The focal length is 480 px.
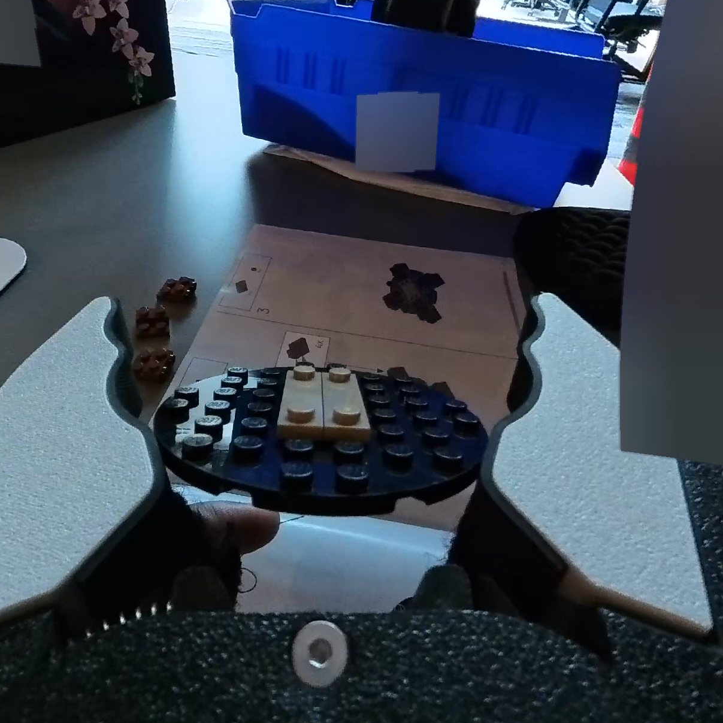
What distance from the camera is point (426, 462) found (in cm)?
10.1

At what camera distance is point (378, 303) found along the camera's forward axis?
277 mm

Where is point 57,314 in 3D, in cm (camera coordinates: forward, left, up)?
(23.5, 15.7, 2.6)

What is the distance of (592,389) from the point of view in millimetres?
93

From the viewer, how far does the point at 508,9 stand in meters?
4.608

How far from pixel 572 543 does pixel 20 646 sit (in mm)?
68

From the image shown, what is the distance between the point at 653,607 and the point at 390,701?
0.034 m

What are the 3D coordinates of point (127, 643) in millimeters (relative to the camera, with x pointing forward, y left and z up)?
(52, 25, -29)

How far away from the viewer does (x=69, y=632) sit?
0.061 metres

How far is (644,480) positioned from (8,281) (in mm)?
291

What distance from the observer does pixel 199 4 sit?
385.6cm

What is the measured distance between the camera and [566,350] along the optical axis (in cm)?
10.2

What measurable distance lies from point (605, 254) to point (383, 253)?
140mm

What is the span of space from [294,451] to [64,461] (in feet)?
0.132

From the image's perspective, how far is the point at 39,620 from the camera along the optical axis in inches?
2.23

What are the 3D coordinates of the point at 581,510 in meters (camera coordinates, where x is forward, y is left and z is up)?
(0.073, -0.030, -0.020)

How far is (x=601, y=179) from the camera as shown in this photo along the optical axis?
0.452m
